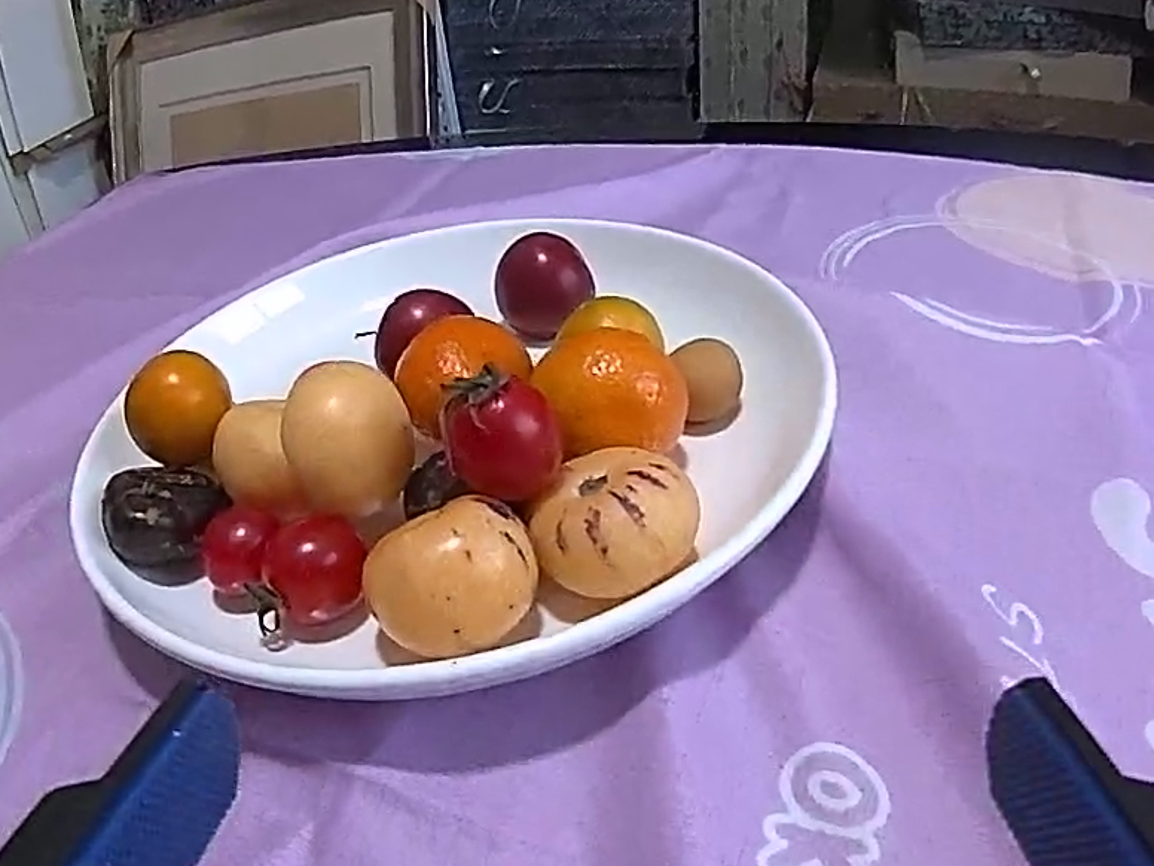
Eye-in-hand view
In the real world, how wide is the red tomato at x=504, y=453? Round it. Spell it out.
one inch
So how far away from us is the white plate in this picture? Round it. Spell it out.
fifteen inches
